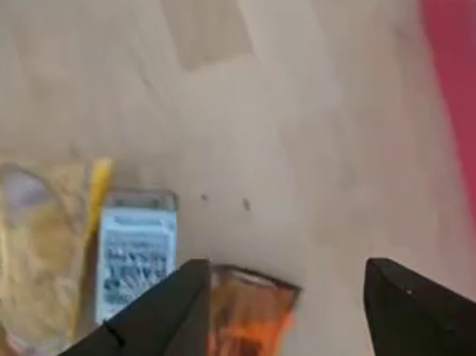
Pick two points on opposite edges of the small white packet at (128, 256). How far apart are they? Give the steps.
Real size ≈ 4.2 cm
Edges: (98, 255), (175, 259)
Size in the image = √((175 − 98)² + (259 − 255)²) = 77 px
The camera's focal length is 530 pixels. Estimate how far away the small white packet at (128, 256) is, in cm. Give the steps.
Depth = focal length × real size ÷ size in the image = 530 × 4.2 ÷ 77 = 28.9 cm
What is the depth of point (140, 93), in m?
0.334
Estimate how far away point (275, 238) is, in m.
0.344
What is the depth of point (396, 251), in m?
0.353
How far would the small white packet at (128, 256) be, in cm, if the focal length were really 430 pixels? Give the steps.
Depth = focal length × real size ÷ size in the image = 430 × 4.2 ÷ 77 = 23.5 cm
